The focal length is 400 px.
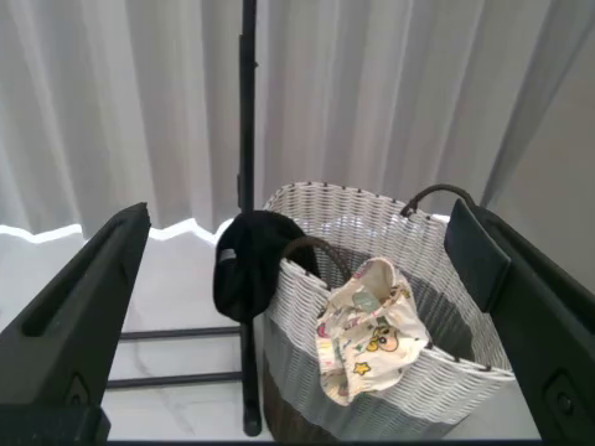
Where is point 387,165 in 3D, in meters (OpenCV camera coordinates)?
(0.310, -0.200, 1.425)

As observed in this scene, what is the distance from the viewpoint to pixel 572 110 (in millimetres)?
1256

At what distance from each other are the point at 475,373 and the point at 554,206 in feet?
3.339

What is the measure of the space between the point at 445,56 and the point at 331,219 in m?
0.726

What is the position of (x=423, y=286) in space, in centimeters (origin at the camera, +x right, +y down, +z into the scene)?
(25.1, 12.9, 82.4)

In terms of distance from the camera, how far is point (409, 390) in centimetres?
54.5

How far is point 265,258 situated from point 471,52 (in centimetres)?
105.6

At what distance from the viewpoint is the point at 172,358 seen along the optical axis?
958 millimetres

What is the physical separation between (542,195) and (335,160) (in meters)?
0.670

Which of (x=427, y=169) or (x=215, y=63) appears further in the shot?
(x=427, y=169)

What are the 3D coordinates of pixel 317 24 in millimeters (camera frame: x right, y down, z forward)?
(55, -557, 1128)

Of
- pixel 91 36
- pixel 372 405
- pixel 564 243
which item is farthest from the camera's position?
pixel 564 243

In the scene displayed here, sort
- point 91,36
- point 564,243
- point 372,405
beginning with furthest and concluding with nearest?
1. point 564,243
2. point 91,36
3. point 372,405

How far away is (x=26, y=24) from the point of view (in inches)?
39.20

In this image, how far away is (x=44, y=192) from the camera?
125.9 cm

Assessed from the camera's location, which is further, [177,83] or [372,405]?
[177,83]

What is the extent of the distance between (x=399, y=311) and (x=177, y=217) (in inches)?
42.68

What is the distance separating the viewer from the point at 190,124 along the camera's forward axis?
4.033 ft

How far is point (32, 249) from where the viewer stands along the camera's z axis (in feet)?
3.978

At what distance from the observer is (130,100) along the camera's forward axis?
1150 millimetres

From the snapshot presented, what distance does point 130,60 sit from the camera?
1086 mm

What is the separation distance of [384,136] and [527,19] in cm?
52.3

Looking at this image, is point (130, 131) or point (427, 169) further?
point (427, 169)
